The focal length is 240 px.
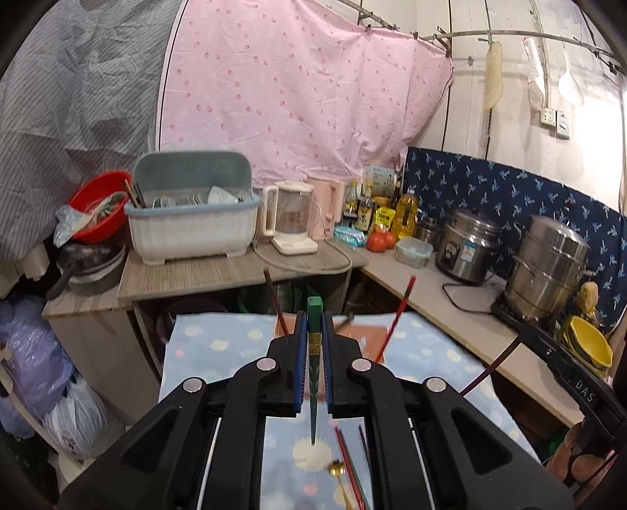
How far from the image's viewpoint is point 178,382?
0.351 metres

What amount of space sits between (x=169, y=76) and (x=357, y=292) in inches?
44.92

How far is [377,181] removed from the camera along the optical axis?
1263 millimetres

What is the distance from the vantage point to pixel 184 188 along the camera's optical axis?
730mm

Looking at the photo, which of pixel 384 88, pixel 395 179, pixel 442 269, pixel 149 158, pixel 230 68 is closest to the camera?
pixel 149 158

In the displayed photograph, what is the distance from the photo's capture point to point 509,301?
0.608 meters

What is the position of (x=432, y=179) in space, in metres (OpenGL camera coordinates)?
(0.655, 0.418, -1.175)

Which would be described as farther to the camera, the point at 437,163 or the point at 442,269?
the point at 437,163

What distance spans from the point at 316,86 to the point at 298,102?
0.402 feet

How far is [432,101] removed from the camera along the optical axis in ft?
3.484

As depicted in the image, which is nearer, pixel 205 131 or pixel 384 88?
pixel 205 131

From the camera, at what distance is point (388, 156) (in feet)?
4.082

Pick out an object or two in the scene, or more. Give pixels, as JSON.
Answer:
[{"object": "green chopstick", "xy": [315, 377]}, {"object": "gold spoon", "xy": [337, 468]}]

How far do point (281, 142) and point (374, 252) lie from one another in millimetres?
593

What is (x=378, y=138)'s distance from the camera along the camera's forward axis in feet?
3.735

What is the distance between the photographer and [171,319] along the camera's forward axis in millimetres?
743

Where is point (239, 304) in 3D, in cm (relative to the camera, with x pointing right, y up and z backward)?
(-27.8, -18.4, -85.6)

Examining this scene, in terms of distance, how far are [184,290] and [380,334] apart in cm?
46.4
